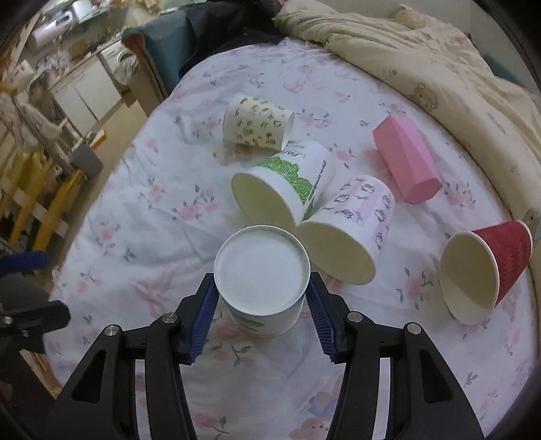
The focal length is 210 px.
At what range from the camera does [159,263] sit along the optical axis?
197 millimetres

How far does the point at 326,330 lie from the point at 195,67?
583 mm

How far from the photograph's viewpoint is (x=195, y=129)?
29.3cm

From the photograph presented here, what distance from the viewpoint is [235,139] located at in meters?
0.235

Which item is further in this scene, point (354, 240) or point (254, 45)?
point (254, 45)

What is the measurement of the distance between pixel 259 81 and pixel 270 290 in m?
0.394

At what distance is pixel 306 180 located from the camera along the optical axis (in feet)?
0.514

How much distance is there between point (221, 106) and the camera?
30.9cm

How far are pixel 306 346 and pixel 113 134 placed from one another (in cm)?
203.4

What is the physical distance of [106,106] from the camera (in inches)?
62.54

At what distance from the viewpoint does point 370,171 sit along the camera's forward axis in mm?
221

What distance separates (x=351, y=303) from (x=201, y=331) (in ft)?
0.425

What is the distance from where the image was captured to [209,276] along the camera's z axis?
0.114 metres

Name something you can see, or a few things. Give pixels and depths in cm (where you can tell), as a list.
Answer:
- red cup [487, 267]
- white paper cup [262, 274]: 11.0 cm
- floral bedsheet [135, 220]: 22.6 cm
- green-print cup [287, 183]: 14.7 cm
- yellowish flower-print cup [257, 122]: 21.0 cm
- pink tumbler [406, 159]: 17.3 cm

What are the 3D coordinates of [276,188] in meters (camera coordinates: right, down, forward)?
(0.010, -0.025, 0.142)

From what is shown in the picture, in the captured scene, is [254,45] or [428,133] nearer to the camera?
[428,133]

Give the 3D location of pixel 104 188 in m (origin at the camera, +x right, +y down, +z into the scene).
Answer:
(-0.243, -0.057, 0.250)

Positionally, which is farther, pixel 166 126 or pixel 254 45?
pixel 254 45
